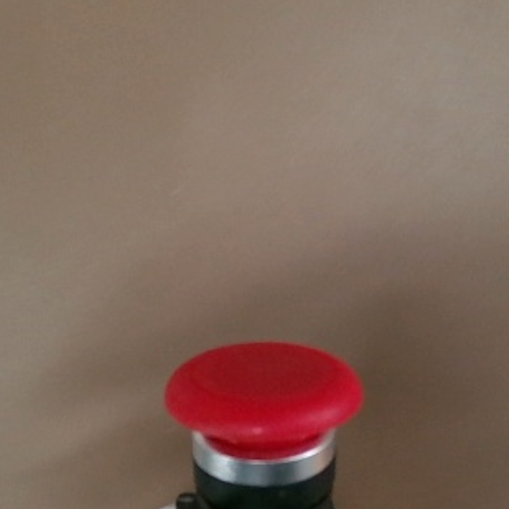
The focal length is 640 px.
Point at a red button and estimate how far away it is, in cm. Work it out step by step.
Position in the image: (264, 399)
Edge pixels: (165, 401), (361, 401)
Size in the image = 361 − 165 = 196 px
Actual size ≈ 3.9 cm
Depth = focal length × actual size / size in the image = 640 × 3.9 / 196 = 12.7 cm
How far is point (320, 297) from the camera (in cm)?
42.0
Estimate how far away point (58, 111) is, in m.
0.41
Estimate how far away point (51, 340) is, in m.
0.45
